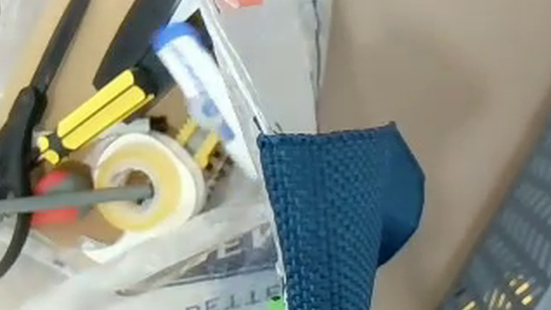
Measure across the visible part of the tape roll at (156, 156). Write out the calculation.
True size ≈ 5.4 cm
Edges: (149, 134), (149, 232)
Size in pixels = 232 − 134 = 98 px
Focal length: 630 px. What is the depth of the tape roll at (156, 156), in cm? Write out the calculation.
Depth = focal length × true size ÷ size in pixels = 630 × 5.4 ÷ 98 = 34.7 cm
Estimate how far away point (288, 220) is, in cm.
10.3
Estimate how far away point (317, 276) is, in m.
0.105
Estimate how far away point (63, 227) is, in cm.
37.0
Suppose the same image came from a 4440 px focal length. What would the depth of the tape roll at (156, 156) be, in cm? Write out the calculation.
Depth = focal length × true size ÷ size in pixels = 4440 × 5.4 ÷ 98 = 244.7 cm
